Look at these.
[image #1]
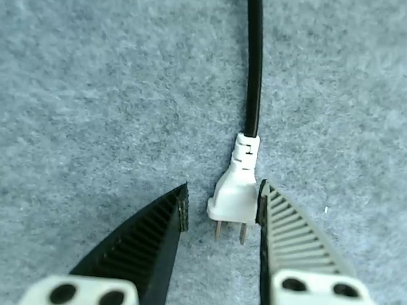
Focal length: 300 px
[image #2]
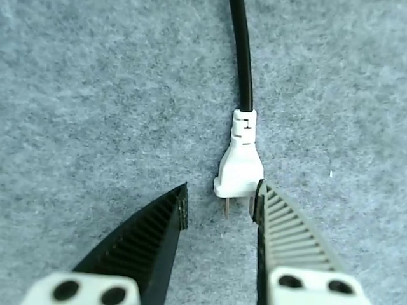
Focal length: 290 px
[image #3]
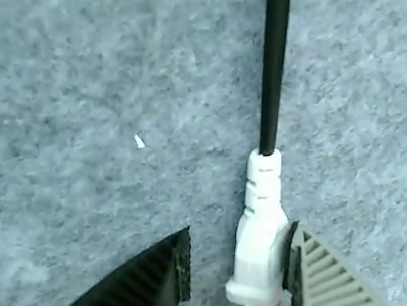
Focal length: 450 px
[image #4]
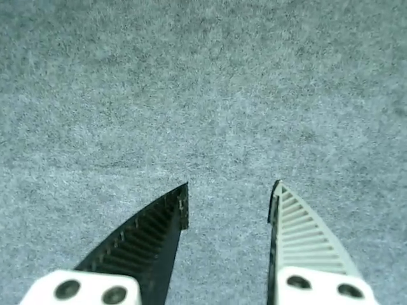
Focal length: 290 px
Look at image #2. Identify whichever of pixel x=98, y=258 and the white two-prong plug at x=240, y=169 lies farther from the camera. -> That's the white two-prong plug at x=240, y=169.
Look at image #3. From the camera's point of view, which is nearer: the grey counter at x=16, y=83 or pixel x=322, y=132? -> Going with the grey counter at x=16, y=83.
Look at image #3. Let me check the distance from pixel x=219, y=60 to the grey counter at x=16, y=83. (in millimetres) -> ~42 mm
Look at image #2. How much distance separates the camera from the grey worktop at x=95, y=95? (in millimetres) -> Looks like 115 mm.
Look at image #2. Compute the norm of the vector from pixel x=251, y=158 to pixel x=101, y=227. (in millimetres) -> It comes to 84 mm.
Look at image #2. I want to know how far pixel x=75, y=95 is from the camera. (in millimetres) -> I'd say 114 mm.
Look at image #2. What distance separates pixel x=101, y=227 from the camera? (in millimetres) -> Somewhere near 147 mm.
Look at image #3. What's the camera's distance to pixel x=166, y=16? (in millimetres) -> 94 mm.
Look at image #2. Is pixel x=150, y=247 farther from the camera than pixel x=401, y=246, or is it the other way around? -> It would be pixel x=401, y=246.
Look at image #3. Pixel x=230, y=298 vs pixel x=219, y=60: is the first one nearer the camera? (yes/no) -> no
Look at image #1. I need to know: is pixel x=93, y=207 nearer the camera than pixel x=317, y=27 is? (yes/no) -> no
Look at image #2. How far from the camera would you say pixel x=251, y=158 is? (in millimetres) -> Somewhere near 128 mm.
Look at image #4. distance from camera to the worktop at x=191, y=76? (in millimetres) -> 198 mm.
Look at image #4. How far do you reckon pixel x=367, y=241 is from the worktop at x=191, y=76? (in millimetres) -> I'd say 181 mm.
